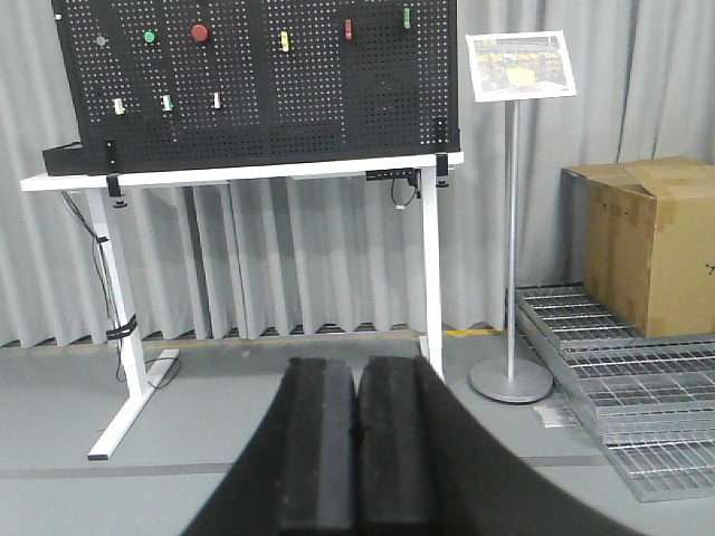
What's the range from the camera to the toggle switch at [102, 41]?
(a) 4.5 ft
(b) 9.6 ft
a
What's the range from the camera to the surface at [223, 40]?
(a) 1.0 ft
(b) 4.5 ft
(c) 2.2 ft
b
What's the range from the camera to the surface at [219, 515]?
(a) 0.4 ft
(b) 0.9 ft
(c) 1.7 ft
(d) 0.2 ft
d
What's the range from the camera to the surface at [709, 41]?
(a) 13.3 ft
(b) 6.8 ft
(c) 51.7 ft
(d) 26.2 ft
b
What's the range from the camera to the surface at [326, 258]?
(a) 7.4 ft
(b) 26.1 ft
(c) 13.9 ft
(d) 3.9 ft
a
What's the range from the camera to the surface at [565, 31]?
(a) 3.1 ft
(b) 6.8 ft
b
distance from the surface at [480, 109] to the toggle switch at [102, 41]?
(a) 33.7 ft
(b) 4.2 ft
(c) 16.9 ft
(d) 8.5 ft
b
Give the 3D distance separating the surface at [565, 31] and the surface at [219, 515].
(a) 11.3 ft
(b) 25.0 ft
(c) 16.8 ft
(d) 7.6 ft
d
